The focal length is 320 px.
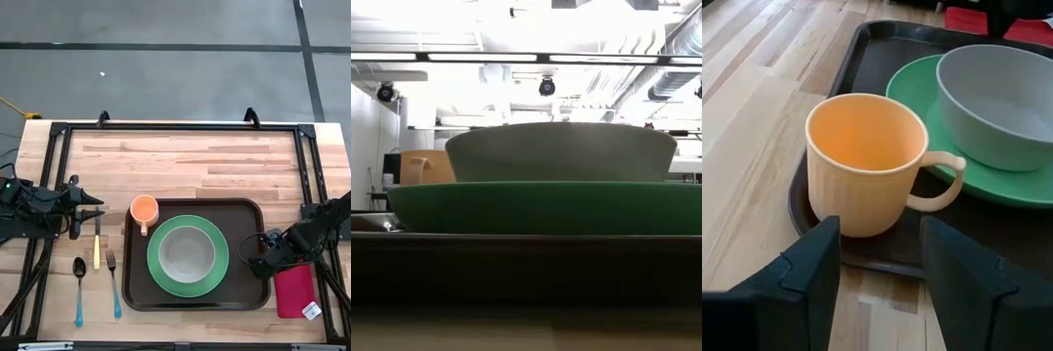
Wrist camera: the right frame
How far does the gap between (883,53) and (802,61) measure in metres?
0.127

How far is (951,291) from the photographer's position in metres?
0.082

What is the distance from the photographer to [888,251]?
261 millimetres

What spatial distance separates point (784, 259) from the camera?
0.071m

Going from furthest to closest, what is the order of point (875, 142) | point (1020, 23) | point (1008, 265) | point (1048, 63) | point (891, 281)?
1. point (1020, 23)
2. point (1048, 63)
3. point (875, 142)
4. point (891, 281)
5. point (1008, 265)

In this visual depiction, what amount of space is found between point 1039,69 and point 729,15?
0.493 meters

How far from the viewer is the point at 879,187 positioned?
0.205 m

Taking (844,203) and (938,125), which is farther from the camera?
(938,125)

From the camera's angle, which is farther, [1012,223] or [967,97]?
[967,97]

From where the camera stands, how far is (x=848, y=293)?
235 mm

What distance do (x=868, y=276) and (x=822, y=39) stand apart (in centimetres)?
40.5

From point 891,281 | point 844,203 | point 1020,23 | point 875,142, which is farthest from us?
point 1020,23

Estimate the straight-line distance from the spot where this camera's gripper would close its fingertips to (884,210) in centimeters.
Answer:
11.9

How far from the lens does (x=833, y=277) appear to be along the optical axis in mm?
90

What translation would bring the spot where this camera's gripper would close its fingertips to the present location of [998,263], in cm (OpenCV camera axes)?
(2.4, 0.0, -3.7)

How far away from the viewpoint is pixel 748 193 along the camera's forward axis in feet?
0.930

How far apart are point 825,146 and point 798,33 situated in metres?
0.344

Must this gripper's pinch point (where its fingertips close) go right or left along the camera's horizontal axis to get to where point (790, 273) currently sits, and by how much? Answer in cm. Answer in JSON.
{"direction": "left", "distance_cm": 2.1}

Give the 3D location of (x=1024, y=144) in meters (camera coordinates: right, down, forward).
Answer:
(0.123, -0.026, 0.274)

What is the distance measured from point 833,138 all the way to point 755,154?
10.9 cm

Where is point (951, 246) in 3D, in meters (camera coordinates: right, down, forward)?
(0.019, 0.018, 0.082)

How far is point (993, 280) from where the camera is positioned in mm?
66

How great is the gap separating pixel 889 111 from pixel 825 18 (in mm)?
405

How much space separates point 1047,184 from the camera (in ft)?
1.067

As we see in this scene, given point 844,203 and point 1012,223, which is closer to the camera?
point 844,203

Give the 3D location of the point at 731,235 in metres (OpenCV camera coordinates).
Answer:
(-0.121, 0.050, 0.253)

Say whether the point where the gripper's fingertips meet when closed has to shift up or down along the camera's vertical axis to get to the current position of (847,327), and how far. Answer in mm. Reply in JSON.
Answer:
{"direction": "down", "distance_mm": 87}
